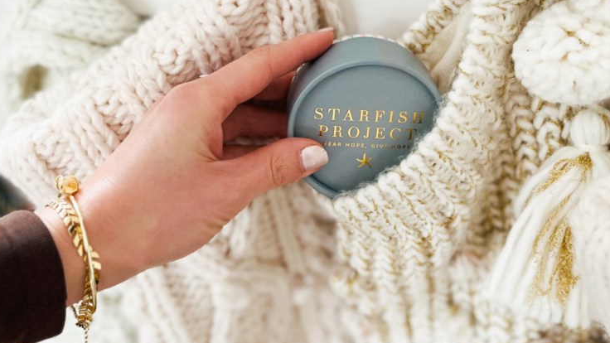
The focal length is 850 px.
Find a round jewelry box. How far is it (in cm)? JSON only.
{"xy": [361, 109], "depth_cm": 46.3}
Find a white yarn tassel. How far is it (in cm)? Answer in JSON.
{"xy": [549, 229], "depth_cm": 44.9}
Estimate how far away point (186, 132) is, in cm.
45.0
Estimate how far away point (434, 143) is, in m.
0.452
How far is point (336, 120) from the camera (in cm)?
46.7
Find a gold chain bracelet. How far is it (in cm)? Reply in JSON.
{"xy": [83, 251], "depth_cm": 44.3}
